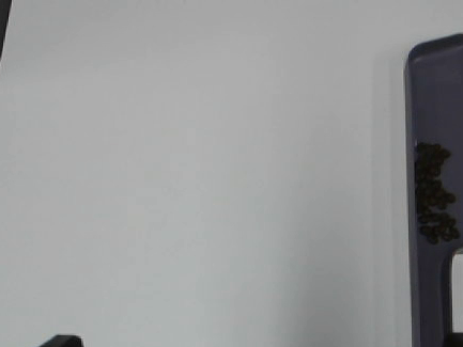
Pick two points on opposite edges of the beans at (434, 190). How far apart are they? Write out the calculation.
Physical size ≈ 9.4 cm
Opposite edges: (430, 143), (439, 242)
Apparent size = √((439 - 430)² + (242 - 143)²) = 99 px
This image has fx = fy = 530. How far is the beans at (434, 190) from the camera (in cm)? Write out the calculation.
Distance = focal length · physical size / apparent size = 530 · 9.4 / 99 = 50.3 cm
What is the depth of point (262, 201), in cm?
47.9
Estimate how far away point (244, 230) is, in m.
0.472
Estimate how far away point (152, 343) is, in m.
0.445
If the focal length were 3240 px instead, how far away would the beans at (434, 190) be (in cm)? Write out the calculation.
Distance = focal length · physical size / apparent size = 3240 · 9.4 / 99 = 307.6 cm
